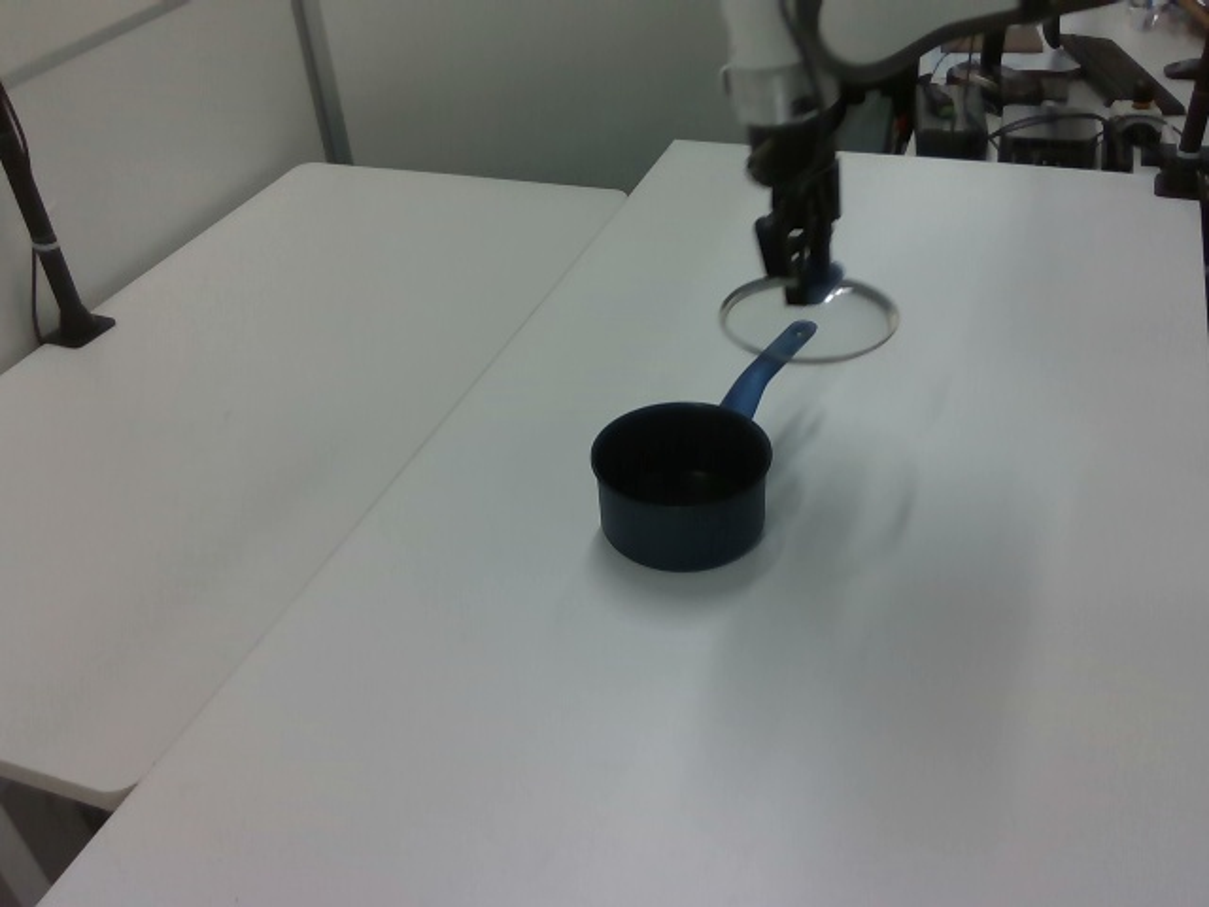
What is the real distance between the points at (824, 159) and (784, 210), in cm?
5.4
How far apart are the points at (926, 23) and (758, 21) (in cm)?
15.6
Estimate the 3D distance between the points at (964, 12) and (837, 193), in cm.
29.3
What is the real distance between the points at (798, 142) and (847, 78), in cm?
11.7
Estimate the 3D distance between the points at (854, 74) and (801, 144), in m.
0.13
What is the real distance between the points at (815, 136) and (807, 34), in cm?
14.4
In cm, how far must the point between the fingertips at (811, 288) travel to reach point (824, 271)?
2.9
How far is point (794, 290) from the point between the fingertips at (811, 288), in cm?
4.6
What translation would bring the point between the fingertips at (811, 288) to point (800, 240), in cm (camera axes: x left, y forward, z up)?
2.2, -6.3, 3.3
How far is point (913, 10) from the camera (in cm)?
80.5
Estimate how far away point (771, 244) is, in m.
1.02
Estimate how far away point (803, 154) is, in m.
0.98
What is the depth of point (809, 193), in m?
1.04
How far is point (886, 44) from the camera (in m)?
0.82
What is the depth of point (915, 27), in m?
0.81
